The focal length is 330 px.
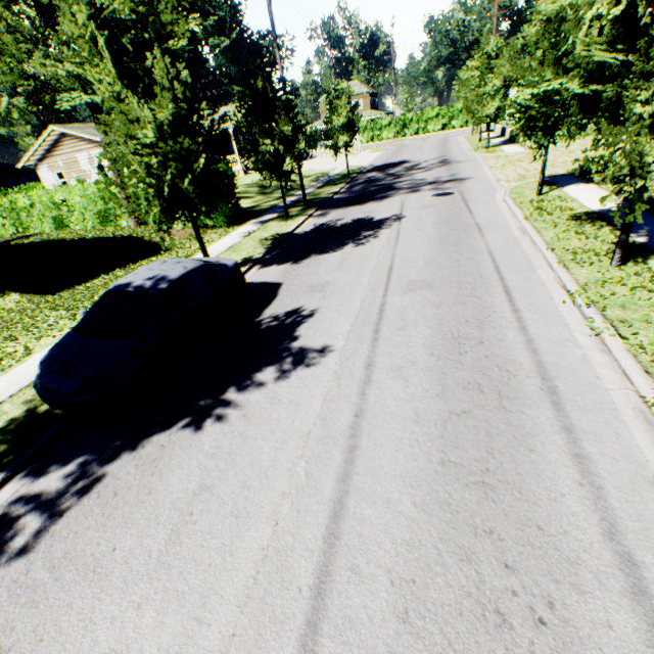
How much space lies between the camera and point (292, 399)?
5457 millimetres

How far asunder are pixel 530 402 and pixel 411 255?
20.5 ft

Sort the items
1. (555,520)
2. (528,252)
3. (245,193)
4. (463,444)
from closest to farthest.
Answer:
(555,520) < (463,444) < (528,252) < (245,193)

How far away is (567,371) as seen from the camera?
503 centimetres

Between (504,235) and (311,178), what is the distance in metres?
22.9

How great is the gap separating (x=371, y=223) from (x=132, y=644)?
44.4 ft

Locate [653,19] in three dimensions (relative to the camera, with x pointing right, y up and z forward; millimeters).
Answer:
(5066, 4765, 5074)

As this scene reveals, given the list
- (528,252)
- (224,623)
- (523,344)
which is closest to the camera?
(224,623)

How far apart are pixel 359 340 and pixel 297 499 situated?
3.35m

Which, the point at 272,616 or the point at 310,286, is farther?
the point at 310,286

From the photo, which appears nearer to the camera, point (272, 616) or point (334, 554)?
point (272, 616)

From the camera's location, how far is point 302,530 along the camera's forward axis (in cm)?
363

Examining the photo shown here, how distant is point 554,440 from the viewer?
408 cm

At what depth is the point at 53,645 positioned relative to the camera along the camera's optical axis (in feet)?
10.2

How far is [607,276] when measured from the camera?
22.9 ft

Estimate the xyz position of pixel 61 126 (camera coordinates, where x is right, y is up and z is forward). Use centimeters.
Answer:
(-2205, 1669, 2719)

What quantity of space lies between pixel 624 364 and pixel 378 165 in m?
29.3

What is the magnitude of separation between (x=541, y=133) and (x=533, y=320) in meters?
9.25

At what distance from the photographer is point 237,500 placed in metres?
4.07

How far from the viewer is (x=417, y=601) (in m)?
2.96

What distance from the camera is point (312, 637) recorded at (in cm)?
286

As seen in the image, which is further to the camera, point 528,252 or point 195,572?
point 528,252

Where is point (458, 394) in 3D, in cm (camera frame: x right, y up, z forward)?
(199, -103, 496)
